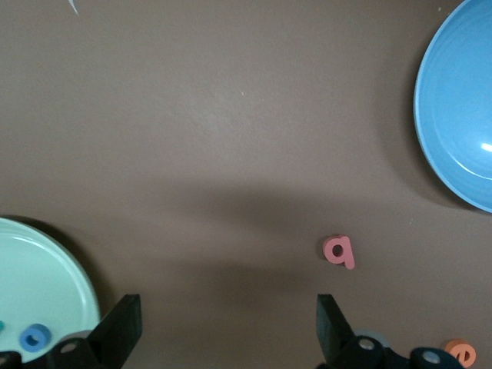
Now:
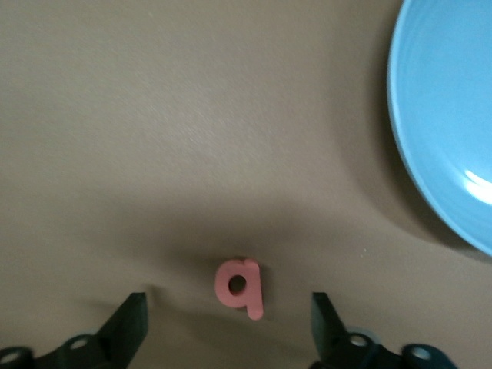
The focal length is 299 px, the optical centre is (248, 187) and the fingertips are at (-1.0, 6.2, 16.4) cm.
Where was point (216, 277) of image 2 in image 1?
[324, 247]
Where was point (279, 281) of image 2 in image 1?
[361, 245]
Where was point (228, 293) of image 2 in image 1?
[333, 255]
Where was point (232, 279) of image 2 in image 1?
[334, 247]
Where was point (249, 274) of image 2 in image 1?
[344, 243]
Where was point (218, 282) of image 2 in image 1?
[326, 250]
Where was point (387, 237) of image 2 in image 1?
[424, 209]
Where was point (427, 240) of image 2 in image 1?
[451, 207]
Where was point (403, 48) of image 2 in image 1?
[425, 78]
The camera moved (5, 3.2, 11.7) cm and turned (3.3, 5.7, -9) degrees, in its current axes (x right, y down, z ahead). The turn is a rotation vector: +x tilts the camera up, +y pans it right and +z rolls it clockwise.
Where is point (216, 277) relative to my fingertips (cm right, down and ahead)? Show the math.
Same point in image 1: (324, 247)
Lens distortion: small
Without the rotation = (324, 247) rotated by (-3.3, -5.7, 9) degrees = (282, 273)
Shift in x = 282 - 216 = 66 px
Pixels from centre = 282 - 248 = 34 px
Depth = (focal length * move right - pixels from centre * move ahead) / shift = (299 * 5 - 34 * 11.7) / 66 = (1495 - 397.8) / 66 = 1097.2 / 66 = 16.6 cm
Right of the camera = (x - centre x) * depth / focal length = (216 - 248) * 16.6 / 299 = -1.8 cm
Down from the camera = (y - centre y) * depth / focal length = (277 - 187) * 16.6 / 299 = 5.0 cm
From the fingertips = (right, down, depth) - fingertips = (-1.8, 5.0, 16.6) - (-1.0, 6.2, 16.4) = (-0.8, -1.2, 0.2) cm
Between the fingers? maybe
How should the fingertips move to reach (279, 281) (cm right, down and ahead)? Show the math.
Same point in image 1: (361, 245)
Lens distortion: small
Without the rotation = (361, 245) rotated by (-3.3, -5.7, 9) degrees = (318, 275)
Shift in x = 318 - 279 = 39 px
Pixels from centre = 318 - 248 = 70 px
Depth = (focal length * move right - pixels from centre * move ahead) / shift = (299 * 5 - 70 * 11.7) / 39 = (1495 - 819) / 39 = 676 / 39 = 17.3 cm
Right of the camera = (x - centre x) * depth / focal length = (279 - 248) * 17.3 / 299 = 1.8 cm
Down from the camera = (y - centre y) * depth / focal length = (281 - 187) * 17.3 / 299 = 5.4 cm
From the fingertips = (right, down, depth) - fingertips = (1.8, 5.4, 17.3) - (-1.0, 6.2, 16.4) = (2.8, -0.8, 0.9) cm
Between the fingers? maybe
